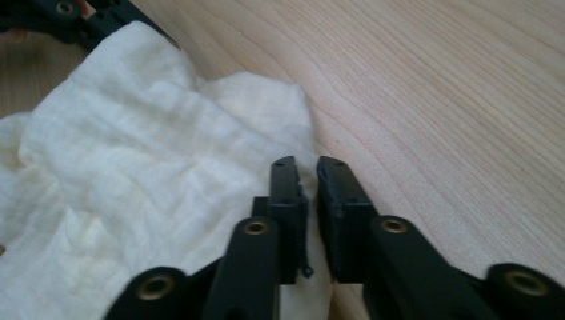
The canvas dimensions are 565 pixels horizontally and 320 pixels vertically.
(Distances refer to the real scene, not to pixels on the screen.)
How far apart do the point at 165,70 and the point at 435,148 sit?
0.12 metres

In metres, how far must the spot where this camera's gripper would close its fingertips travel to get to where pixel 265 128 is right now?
0.03

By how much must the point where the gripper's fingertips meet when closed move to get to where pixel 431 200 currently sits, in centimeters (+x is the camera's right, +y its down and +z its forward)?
(5.1, 1.0, 0.3)

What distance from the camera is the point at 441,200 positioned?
0.375 ft

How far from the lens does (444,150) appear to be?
0.402ft

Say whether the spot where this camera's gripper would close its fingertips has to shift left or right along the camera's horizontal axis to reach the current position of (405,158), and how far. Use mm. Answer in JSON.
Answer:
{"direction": "right", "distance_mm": 44}

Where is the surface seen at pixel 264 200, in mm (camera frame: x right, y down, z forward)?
(-5, 12, 83)

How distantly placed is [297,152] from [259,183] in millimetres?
18

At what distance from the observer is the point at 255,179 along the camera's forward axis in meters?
0.10

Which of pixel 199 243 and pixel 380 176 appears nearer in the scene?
pixel 199 243

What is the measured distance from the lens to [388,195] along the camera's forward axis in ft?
0.39

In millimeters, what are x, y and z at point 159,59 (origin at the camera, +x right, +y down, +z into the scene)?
(-52, -43, 123)

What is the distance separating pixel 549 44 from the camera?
5.33 inches

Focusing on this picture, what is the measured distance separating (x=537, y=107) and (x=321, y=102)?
0.09 metres

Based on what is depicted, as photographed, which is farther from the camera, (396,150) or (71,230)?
(396,150)

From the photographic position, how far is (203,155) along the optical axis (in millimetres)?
102

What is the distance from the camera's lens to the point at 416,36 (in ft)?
0.49

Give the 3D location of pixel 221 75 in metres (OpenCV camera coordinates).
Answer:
(-0.033, -0.047, 0.161)

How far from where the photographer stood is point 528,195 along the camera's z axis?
0.361 ft

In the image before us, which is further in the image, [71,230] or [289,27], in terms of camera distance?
[289,27]

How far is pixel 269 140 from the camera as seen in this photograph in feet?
0.35

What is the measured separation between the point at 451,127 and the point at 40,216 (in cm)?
17.1

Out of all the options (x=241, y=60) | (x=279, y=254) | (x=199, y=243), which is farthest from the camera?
(x=241, y=60)

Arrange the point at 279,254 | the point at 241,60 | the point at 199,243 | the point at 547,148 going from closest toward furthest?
the point at 279,254, the point at 199,243, the point at 547,148, the point at 241,60

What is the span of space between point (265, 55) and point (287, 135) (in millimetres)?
71

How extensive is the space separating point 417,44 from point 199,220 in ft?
0.45

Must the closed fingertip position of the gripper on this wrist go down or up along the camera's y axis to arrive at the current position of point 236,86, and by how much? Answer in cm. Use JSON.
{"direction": "up", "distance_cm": 4.1}
